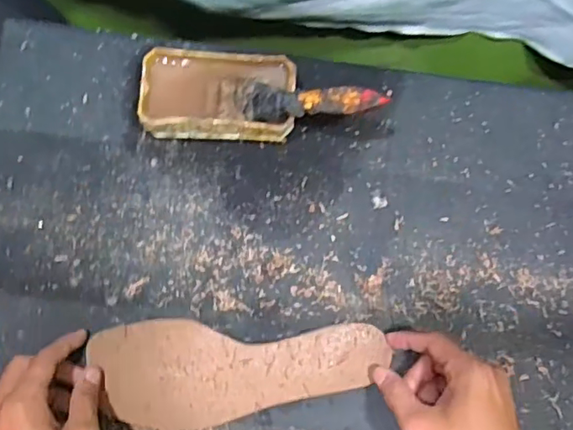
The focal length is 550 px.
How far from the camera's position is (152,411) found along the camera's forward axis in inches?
17.13

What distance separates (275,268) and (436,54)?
0.55 metres

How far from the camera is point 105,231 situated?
1.629ft

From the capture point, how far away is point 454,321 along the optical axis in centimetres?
49.0

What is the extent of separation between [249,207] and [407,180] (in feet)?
0.47

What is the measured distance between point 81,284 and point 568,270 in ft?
1.45

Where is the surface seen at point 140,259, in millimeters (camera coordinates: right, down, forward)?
(-130, 40, 492)

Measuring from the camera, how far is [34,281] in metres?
0.47

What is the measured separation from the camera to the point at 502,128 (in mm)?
499

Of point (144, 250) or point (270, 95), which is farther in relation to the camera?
point (144, 250)

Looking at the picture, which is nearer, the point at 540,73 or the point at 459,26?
the point at 459,26

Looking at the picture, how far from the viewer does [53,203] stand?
0.50 metres

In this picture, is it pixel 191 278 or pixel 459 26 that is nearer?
pixel 191 278

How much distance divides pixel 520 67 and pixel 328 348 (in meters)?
0.65

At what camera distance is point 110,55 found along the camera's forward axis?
1.608 ft

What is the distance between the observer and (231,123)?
0.45 m

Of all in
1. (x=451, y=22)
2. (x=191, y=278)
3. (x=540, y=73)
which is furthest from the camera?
(x=540, y=73)

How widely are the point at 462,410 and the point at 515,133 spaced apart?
0.835 feet

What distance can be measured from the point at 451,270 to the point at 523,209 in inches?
3.34

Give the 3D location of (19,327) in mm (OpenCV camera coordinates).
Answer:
(-219, 93, 455)

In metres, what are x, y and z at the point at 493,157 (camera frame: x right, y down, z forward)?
(0.186, -0.052, 0.496)

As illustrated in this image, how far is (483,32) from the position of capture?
2.585 feet

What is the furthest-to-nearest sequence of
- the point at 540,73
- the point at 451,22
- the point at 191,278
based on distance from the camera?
the point at 540,73 > the point at 451,22 > the point at 191,278
